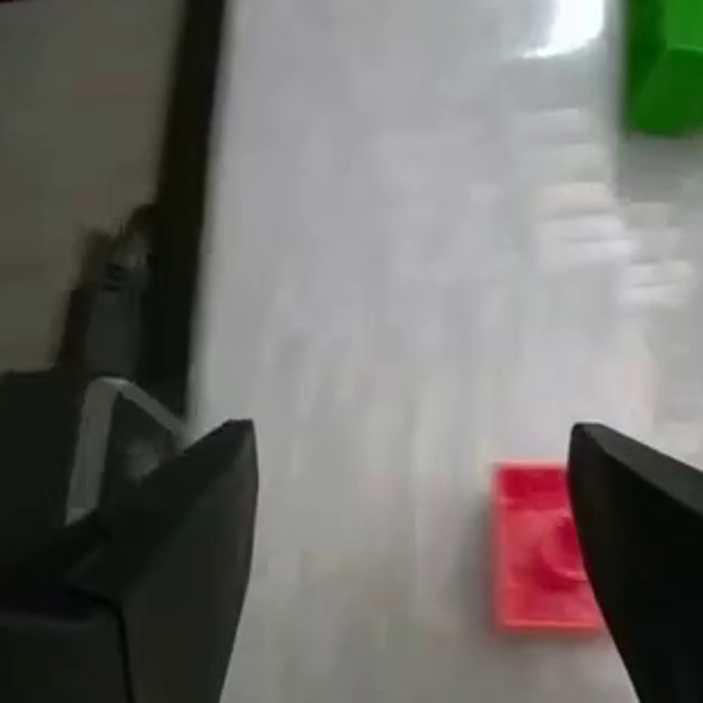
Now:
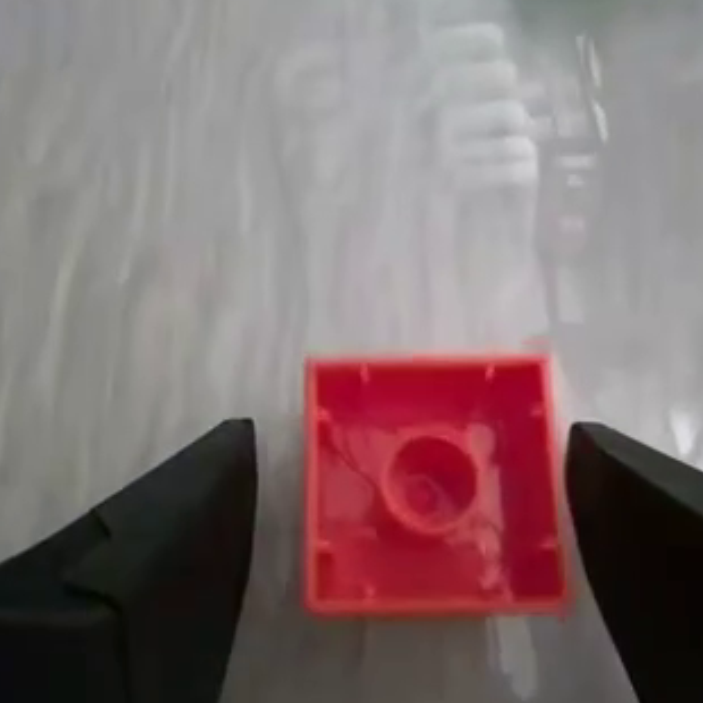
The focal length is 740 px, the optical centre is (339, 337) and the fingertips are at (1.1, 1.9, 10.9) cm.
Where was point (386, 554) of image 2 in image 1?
[547, 593]
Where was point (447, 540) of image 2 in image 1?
[586, 579]
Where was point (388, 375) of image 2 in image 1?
[550, 474]
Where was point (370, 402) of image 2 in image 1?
[538, 493]
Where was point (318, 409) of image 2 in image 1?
[505, 497]
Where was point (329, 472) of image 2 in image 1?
[511, 540]
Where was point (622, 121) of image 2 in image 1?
out of view
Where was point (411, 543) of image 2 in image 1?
[562, 586]
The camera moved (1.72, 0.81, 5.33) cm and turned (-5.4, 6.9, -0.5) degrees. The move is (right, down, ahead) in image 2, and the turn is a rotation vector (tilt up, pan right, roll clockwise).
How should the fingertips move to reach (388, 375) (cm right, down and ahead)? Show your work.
Same point in image 1: (550, 474)
Lens distortion: small
Corrected for the turn = (550, 474) rotated by (5.4, -6.9, 0.5) degrees = (453, 402)
Shift in x = 453 - 388 = 65 px
Pixels from centre = 453 - 339 = 114 px
Depth = (focal length * move right - pixels from centre * move ahead) / shift = (740 * 1.72 - 114 * 5.33) / 65 = (1272.8 - 607.62) / 65 = 665.18 / 65 = 10.2 cm
Right of the camera = (x - centre x) * depth / focal length = (388 - 339) * 10.2 / 740 = 0.7 cm
Down from the camera = (y - centre y) * depth / focal length = (375 - 337) * 10.2 / 740 = 0.5 cm
Offset = (right, down, depth) - fingertips = (0.7, 0.5, 10.2) - (1.1, 1.9, 10.9) = (-0.4, -1.4, -0.7) cm
Between the fingers? maybe
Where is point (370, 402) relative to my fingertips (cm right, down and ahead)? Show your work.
Same point in image 1: (538, 493)
Lens distortion: small
Corrected for the turn = (538, 493) rotated by (5.4, -6.9, 0.5) degrees = (442, 420)
Shift in x = 442 - 370 = 72 px
Pixels from centre = 442 - 339 = 103 px
Depth = (focal length * move right - pixels from centre * move ahead) / shift = (740 * 1.72 - 103 * 5.33) / 72 = (1272.8 - 548.99) / 72 = 723.81 / 72 = 10.1 cm
Right of the camera = (x - centre x) * depth / focal length = (370 - 339) * 10.1 / 740 = 0.4 cm
Down from the camera = (y - centre y) * depth / focal length = (402 - 337) * 10.1 / 740 = 0.9 cm
Offset = (right, down, depth) - fingertips = (0.4, 0.9, 10.1) - (1.1, 1.9, 10.9) = (-0.7, -1.0, -0.8) cm
Between the fingers? maybe
